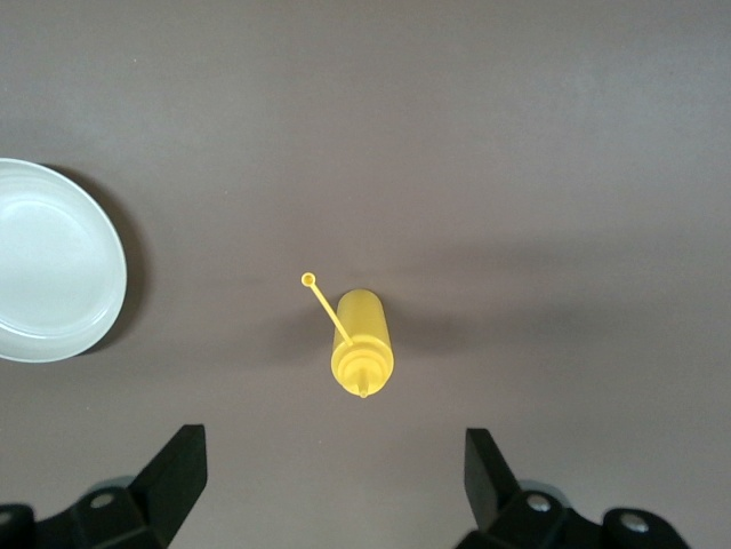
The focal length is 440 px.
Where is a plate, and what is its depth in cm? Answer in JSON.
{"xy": [62, 254], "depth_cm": 43.8}
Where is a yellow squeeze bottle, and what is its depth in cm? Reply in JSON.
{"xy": [361, 363], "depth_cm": 32.0}
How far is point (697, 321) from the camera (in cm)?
48.2
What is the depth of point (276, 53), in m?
0.408
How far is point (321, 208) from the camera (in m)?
0.441
